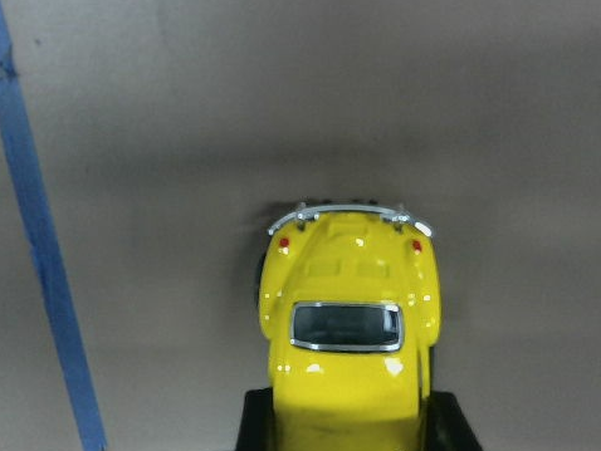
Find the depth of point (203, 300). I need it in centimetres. About 18.0cm
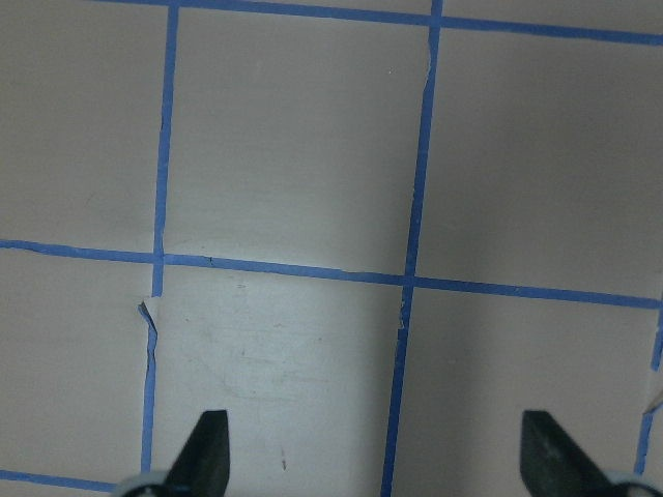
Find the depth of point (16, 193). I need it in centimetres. About 46.2cm
